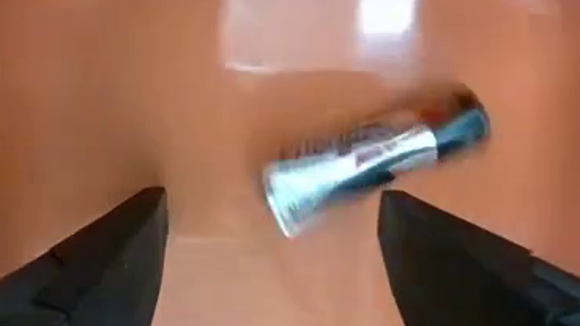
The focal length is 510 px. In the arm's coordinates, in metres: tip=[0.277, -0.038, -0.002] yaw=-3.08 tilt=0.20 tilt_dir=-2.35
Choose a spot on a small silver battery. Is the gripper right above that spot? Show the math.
Small silver battery: pixel (349, 163)
Where the gripper would land: (260, 178)
Gap right in the image ≈ 0.021 m
Gap up in the image ≈ 0.005 m
Image right, in the arm's axes = (cos(yaw), sin(yaw)) = (cos(-3.08), sin(-3.08)) = (-0.998, -0.062)
Image up, in the arm's axes = (-sin(yaw), cos(yaw)) = (0.062, -0.998)
Move = gap right * image right + gap up * image up = 0.021 * (-0.998, -0.062) + 0.005 * (0.062, -0.998) = (-0.021, -0.006) m
New position = tip + move = (0.277, -0.038) + (-0.021, -0.006) = (0.256, -0.044) m
Distance to move = sqrt((-0.021)^2 + (-0.006)^2) = 0.022 m
Lined up (within 0.02 m)? 0.022 >= 0.02, so no
